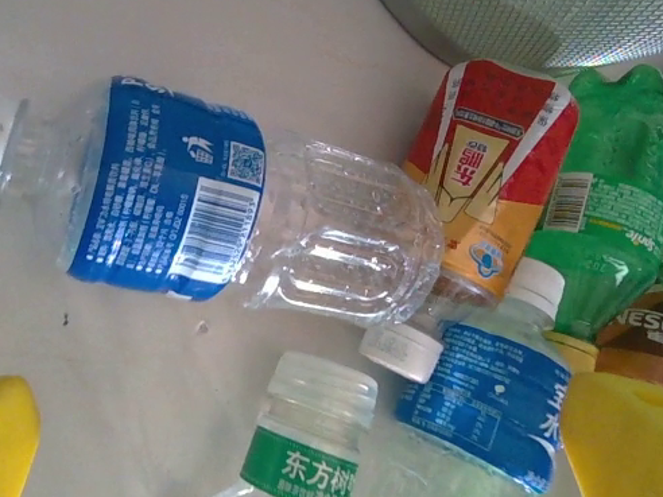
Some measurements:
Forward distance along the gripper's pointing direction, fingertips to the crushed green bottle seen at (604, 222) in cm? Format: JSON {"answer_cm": 14.5}
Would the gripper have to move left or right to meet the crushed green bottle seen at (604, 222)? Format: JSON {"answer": "right"}
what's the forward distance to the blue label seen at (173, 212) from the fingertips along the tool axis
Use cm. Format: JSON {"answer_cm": 5.7}
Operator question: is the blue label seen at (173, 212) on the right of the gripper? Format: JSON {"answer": false}
